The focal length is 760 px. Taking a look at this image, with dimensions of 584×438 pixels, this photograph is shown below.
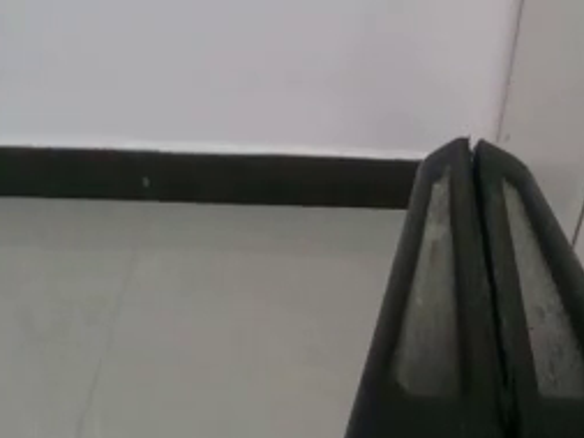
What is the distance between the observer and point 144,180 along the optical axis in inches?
27.70

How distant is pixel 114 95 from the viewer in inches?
26.03

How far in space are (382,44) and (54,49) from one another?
263mm

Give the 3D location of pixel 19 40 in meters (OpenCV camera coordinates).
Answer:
(-0.212, -0.143, 0.634)

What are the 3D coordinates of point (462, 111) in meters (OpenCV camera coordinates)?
(0.150, -0.095, 0.648)

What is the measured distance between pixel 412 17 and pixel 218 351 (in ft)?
1.01

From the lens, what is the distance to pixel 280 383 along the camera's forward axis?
0.60m

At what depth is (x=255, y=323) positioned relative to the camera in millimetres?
635

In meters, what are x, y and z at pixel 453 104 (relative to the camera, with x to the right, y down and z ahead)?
(0.141, -0.100, 0.643)

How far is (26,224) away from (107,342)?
0.496ft

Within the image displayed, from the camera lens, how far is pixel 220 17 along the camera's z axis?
608mm

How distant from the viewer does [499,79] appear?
0.63 meters

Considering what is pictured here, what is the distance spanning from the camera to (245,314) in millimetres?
641

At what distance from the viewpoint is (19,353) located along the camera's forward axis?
0.62 m

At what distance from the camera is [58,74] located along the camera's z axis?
652 millimetres

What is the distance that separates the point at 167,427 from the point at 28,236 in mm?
229

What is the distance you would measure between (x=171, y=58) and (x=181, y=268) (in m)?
0.18

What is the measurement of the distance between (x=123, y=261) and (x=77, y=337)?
0.08 meters
